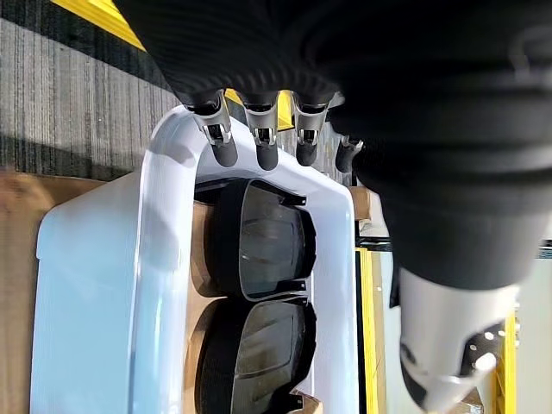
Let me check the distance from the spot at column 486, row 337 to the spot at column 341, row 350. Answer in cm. 46.5 cm.
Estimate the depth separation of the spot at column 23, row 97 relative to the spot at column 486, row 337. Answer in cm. 36.2 cm.
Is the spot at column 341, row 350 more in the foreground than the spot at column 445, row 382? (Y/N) N.
